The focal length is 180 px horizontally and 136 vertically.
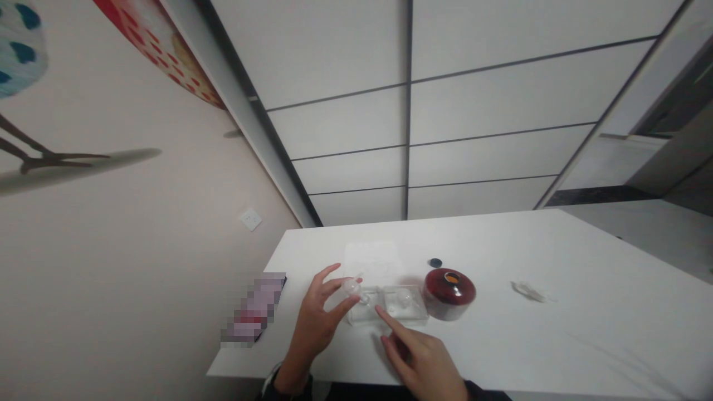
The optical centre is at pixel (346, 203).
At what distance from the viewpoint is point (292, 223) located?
0.96 metres

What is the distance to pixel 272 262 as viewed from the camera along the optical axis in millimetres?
527

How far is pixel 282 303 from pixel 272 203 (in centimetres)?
55.8

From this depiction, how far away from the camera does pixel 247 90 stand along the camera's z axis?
2.295 feet

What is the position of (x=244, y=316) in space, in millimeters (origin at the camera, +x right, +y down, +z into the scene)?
(-232, 343, 404)

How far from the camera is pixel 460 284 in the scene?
284 mm

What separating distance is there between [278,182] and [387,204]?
0.56 m

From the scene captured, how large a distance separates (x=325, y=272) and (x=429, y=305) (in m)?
0.22

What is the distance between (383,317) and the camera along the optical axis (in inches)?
11.25

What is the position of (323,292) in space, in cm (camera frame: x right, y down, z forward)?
(-3.5, 19.5, 29.0)

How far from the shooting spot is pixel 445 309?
29.6 cm

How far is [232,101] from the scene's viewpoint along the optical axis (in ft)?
2.04

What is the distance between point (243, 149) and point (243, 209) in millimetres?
317

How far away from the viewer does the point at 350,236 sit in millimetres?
569

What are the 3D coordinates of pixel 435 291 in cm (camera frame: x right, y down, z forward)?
(14.7, 19.2, 28.9)

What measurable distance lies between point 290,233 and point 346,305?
16.76 inches

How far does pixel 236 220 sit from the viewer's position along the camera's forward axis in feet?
2.08
